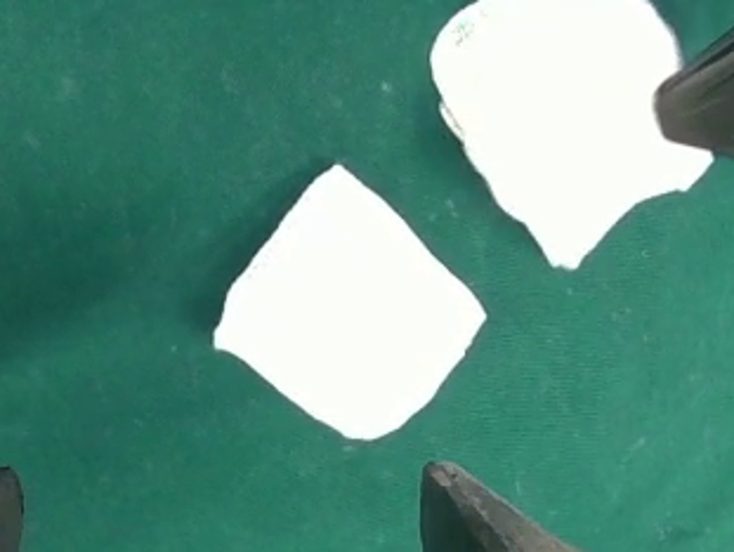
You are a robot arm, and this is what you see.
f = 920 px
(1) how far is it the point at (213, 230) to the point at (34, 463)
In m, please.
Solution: 0.064 m
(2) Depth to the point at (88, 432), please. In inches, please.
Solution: 7.8 in
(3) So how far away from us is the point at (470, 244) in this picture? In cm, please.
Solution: 23.3 cm
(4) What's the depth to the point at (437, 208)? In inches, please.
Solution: 8.8 in
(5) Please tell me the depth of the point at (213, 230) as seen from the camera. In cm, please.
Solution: 19.6 cm
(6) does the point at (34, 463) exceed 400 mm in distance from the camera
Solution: no
